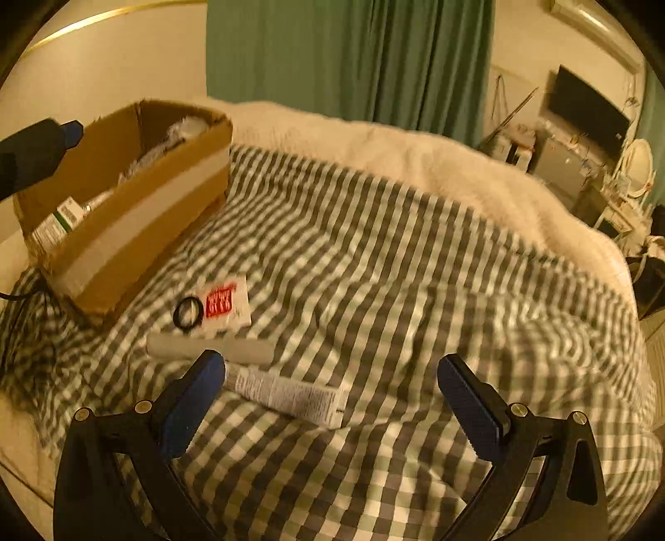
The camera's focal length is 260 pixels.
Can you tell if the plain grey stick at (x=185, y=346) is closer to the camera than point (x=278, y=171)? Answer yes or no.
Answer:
yes
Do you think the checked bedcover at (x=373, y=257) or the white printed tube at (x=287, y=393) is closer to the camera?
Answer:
the white printed tube
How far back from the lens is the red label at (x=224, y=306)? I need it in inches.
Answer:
8.8 inches
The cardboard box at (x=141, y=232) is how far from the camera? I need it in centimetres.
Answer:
19.9 centimetres
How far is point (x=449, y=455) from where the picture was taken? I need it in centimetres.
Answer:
11.5 centimetres
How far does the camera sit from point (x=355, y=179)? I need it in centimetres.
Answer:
30.8 centimetres
